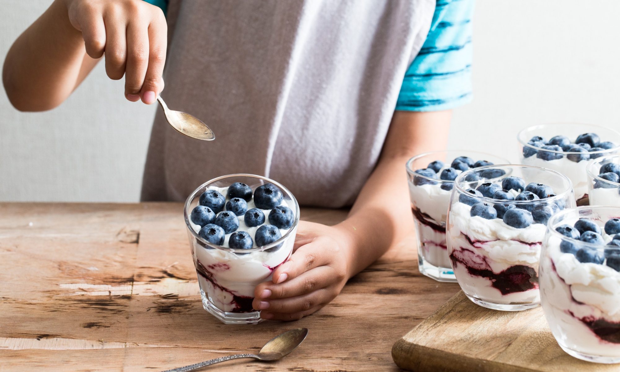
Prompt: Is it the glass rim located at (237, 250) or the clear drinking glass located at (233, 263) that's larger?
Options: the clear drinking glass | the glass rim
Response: the clear drinking glass

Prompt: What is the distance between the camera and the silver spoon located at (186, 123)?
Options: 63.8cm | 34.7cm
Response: 63.8cm

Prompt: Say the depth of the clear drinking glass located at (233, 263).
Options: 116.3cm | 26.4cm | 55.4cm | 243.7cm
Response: 55.4cm

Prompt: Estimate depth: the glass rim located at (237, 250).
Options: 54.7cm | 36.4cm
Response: 54.7cm

